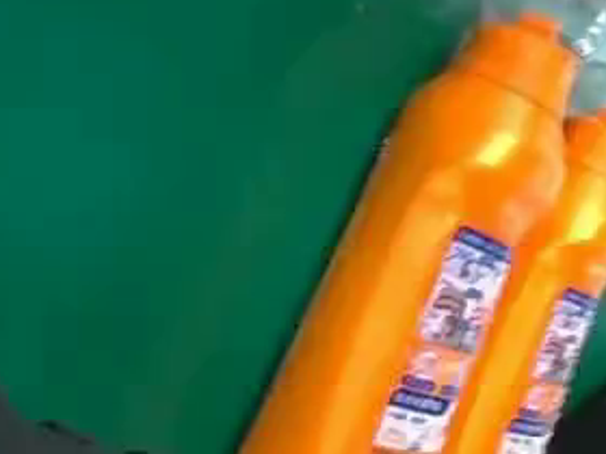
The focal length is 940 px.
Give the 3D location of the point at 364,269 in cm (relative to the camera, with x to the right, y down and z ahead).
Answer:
(2.5, 1.6, 37.3)

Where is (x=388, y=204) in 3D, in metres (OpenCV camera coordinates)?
(0.035, -0.009, 0.376)

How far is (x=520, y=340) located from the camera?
1.450ft

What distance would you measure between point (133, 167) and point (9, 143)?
4.2 cm

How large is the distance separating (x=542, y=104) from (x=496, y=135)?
29 millimetres

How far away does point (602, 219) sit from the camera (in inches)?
17.51

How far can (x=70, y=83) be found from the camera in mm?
310

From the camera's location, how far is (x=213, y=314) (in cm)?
38.1

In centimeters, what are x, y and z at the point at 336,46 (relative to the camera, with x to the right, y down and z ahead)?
(1.5, -6.9, 37.5)

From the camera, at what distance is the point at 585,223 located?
442 mm

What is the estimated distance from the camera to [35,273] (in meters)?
0.324

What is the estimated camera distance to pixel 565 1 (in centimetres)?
39.2

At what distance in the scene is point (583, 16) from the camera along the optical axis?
15.45 inches

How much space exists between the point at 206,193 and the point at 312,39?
0.069 m

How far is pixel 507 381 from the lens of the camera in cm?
44.3
